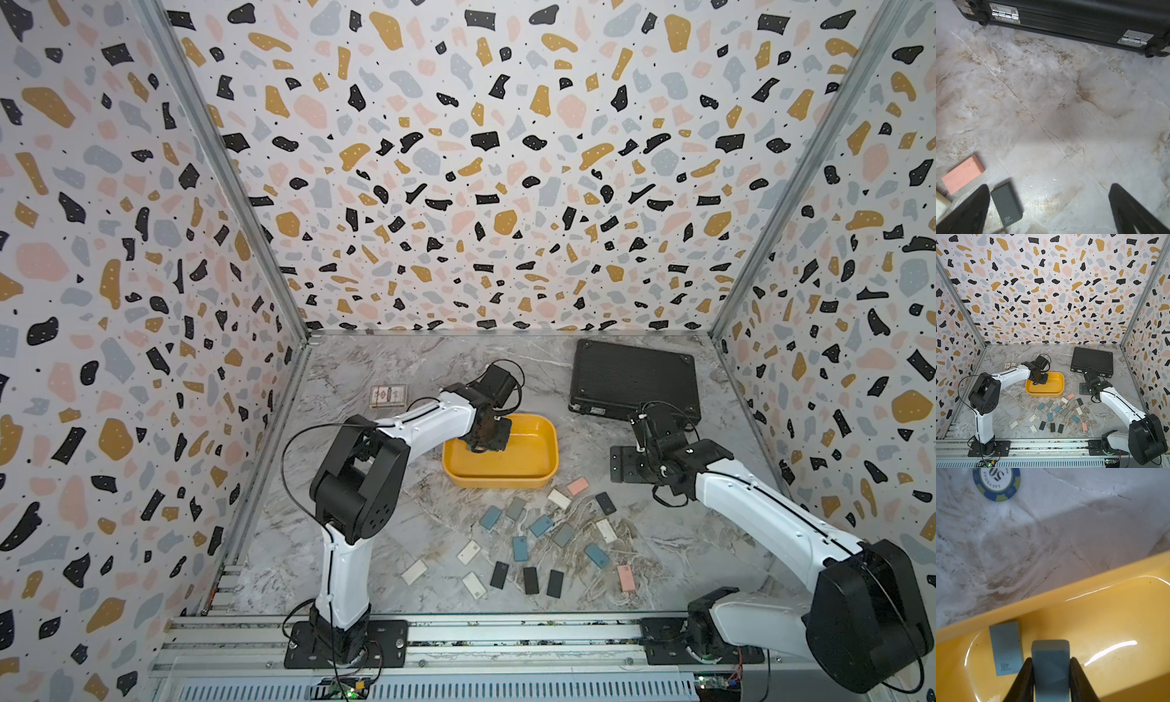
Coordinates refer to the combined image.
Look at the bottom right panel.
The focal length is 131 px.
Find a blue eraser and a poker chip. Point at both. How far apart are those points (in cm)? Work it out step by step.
Blue eraser: at (1050, 649), depth ~ 8.2 cm
Poker chip: at (996, 482), depth ~ 11.1 cm
Difference in the image plane ~ 12.9 cm
Depth difference = 11.1 - 8.2 = 2.9 cm
Straight-line distance = sqrt(difference in the image plane**2 + depth difference**2) = sqrt(12.9**2 + 2.9**2) = 13.2 cm
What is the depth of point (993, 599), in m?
0.122
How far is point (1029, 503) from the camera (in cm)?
11.5
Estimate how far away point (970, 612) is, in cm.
12.2
